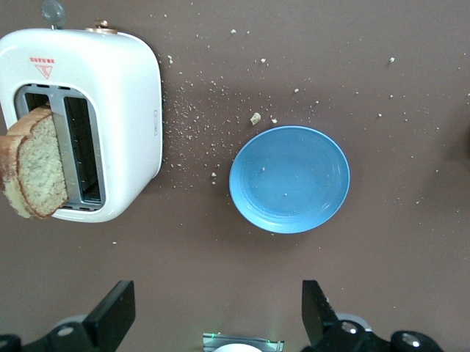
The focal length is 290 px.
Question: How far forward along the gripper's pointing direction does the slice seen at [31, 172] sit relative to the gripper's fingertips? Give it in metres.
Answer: 0.121 metres.

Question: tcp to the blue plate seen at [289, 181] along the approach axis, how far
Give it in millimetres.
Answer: 328 millimetres.

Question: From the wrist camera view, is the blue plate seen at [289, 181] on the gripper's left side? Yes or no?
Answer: No.

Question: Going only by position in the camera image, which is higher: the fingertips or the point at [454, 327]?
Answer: The fingertips.

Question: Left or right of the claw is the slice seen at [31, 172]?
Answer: Left.

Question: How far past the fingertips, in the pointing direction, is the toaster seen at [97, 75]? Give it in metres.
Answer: 0.132 metres.

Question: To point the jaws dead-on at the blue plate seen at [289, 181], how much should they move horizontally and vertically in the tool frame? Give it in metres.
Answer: Right 0.099 metres, up 0.030 metres.

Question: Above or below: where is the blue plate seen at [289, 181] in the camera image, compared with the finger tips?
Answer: Above.

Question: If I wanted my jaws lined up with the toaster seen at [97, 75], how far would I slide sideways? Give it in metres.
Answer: Left 0.130 metres.

